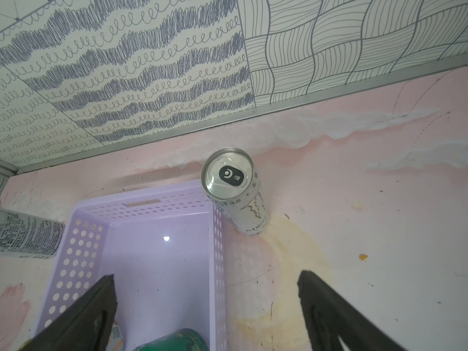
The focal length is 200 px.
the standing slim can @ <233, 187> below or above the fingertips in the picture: Above.
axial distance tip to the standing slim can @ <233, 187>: 9.4 centimeters.
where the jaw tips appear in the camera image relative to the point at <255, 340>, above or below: Above.
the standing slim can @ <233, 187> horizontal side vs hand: Right.
